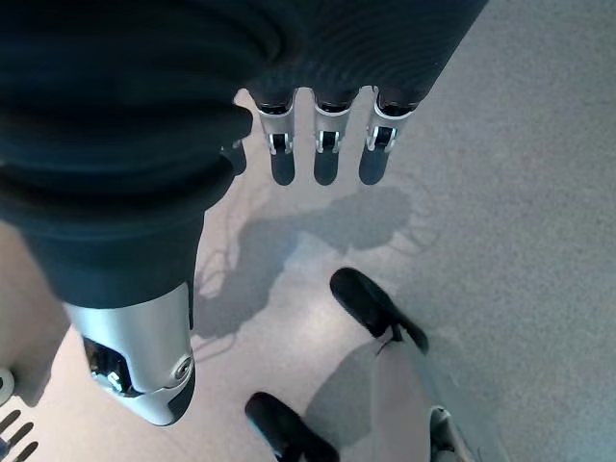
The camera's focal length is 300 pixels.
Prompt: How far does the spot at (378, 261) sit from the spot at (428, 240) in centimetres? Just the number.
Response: 9.1

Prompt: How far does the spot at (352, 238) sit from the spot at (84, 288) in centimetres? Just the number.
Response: 50.1

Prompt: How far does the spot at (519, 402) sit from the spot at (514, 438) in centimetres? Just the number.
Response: 5.9

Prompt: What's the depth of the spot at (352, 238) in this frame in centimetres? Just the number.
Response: 55.9

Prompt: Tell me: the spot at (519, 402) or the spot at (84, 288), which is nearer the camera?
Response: spot at (84, 288)

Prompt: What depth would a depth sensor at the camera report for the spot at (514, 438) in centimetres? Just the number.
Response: 48.7

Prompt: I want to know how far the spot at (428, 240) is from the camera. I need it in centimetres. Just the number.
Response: 52.3

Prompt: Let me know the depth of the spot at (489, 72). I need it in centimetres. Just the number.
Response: 49.5

